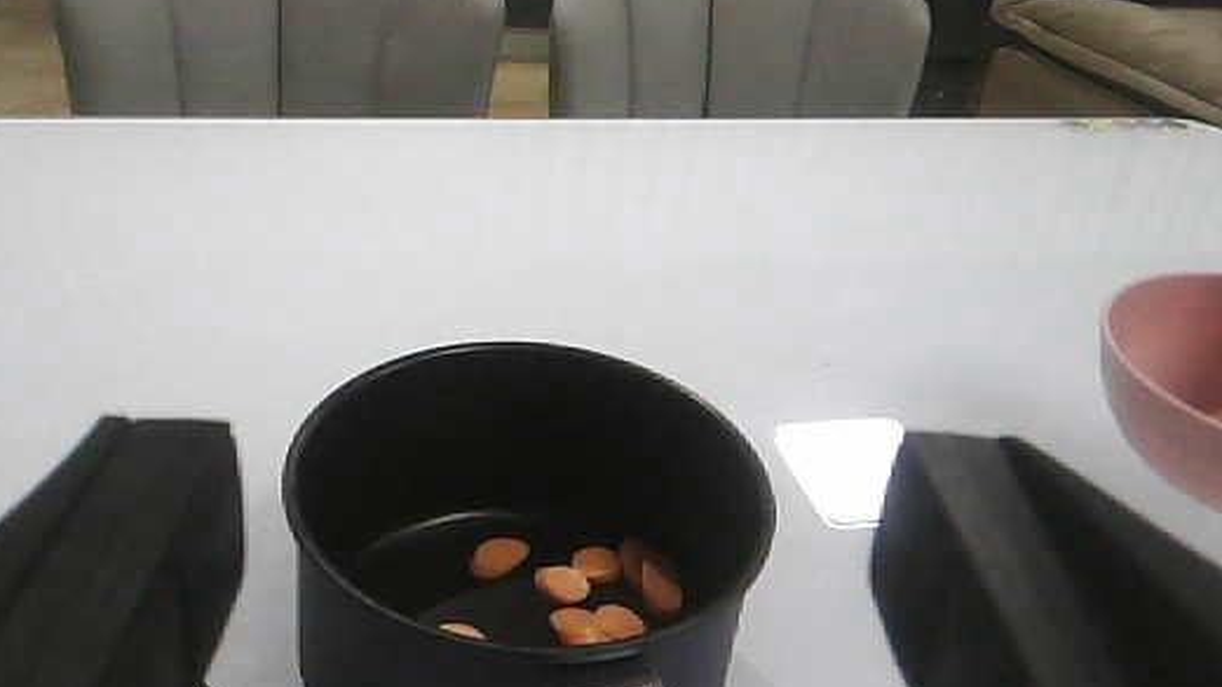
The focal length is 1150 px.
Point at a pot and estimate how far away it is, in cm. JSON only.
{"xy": [552, 446], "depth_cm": 48.7}
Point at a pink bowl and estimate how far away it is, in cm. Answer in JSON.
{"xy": [1197, 376], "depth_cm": 48.8}
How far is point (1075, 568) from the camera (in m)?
0.09
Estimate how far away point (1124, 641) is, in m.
0.08
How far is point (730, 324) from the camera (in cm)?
67.9
